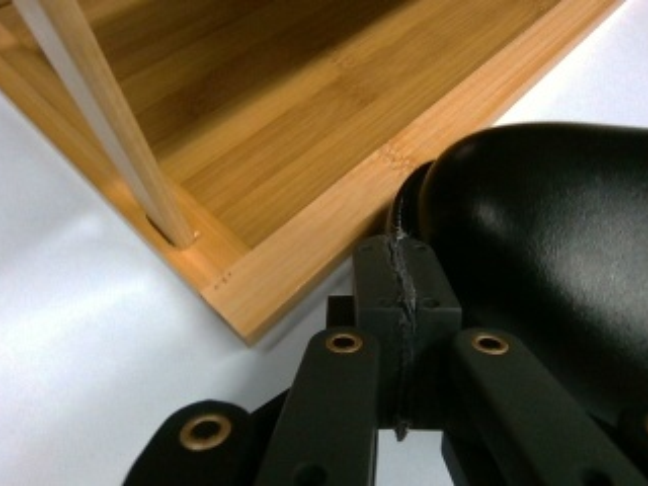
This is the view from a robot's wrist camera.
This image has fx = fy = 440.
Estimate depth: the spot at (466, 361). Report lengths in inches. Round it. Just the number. 3
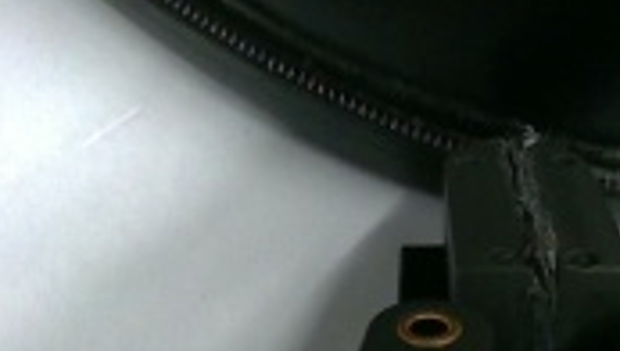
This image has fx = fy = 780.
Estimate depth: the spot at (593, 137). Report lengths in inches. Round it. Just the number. 4
